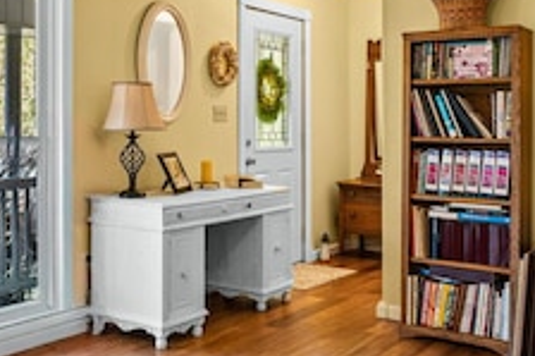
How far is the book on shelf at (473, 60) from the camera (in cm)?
399.8
